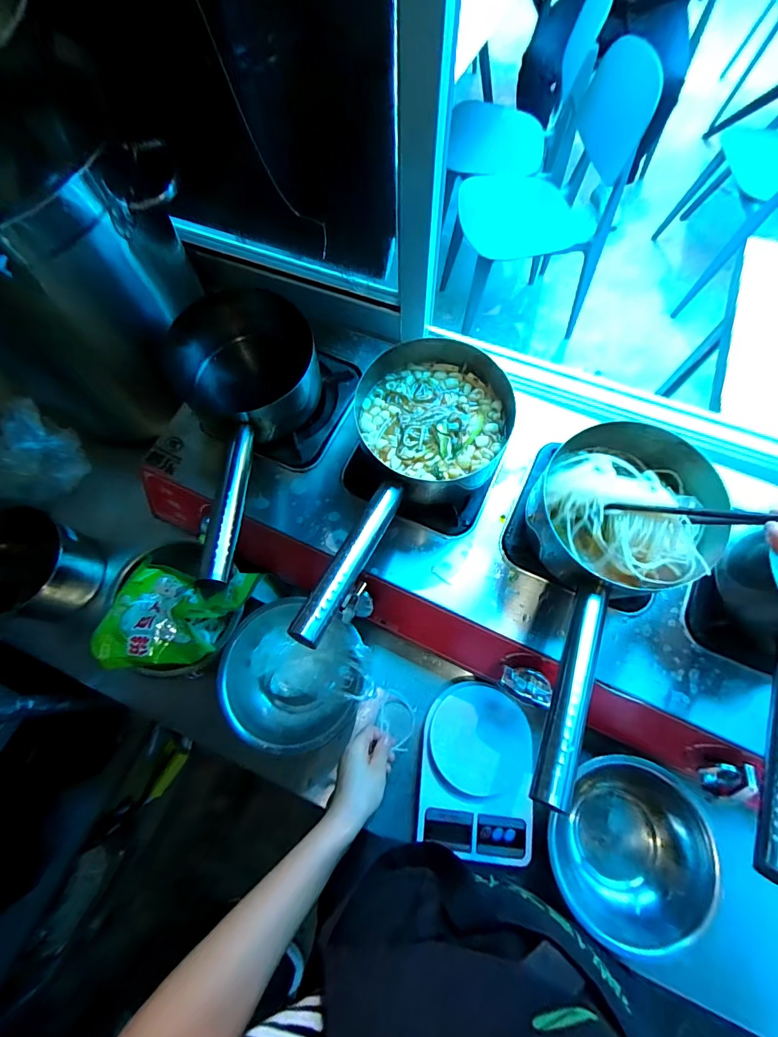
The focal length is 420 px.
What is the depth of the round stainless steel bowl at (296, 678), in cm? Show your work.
Opposite edges: (293, 597), (293, 754)
Real size ≈ 20.6 cm
Apparent size = 754 - 597 = 157 px
Depth = focal length × real size / apparent size = 420 × 20.6 / 157 = 55.1 cm
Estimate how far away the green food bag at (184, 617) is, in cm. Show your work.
Opposite edges: (91, 654), (259, 576)
Real size ≈ 25.0 cm
Apparent size = √((259 - 91)² + (654 - 576)²) = 185 px
Depth = focal length × real size / apparent size = 420 × 25.0 / 185 = 56.8 cm
